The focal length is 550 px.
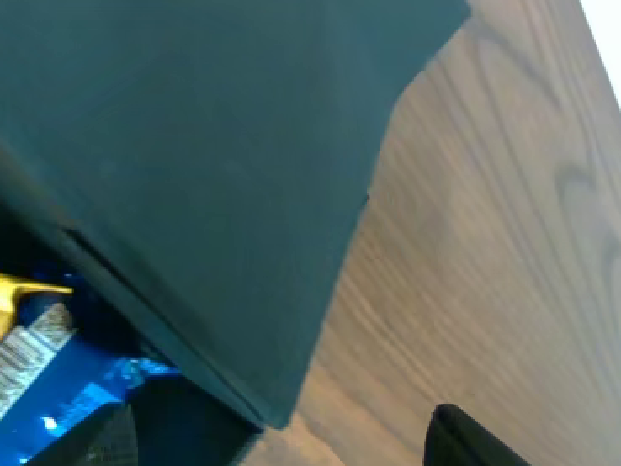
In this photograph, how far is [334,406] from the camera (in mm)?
270

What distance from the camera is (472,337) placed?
1.093 ft

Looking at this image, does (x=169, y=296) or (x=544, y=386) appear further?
(x=544, y=386)

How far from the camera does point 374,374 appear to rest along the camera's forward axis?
285 mm

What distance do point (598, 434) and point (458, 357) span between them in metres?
0.208

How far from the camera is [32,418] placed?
0.143 metres

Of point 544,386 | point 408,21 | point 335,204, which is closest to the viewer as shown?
point 335,204

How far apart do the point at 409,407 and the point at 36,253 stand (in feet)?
0.704

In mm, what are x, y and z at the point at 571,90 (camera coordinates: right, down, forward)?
(172, -95, 372)

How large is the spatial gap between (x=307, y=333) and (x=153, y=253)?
0.062m

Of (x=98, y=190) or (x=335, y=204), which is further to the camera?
(x=335, y=204)

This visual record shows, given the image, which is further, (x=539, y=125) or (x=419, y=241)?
(x=539, y=125)

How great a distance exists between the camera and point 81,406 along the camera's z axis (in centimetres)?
15.1

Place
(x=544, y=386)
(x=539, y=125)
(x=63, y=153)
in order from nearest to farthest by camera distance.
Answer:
(x=63, y=153)
(x=539, y=125)
(x=544, y=386)

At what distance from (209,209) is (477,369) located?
24.6 cm

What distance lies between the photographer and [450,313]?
317 millimetres

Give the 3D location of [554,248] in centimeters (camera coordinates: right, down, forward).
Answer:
(16.4, 1.0, 37.9)

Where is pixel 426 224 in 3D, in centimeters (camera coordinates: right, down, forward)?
(6.2, -0.4, 29.8)

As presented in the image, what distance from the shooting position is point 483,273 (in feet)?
1.095

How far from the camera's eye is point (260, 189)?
16.9 cm

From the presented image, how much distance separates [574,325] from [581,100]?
6.28 inches

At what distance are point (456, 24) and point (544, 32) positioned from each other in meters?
0.084

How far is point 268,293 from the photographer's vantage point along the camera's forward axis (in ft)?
0.531
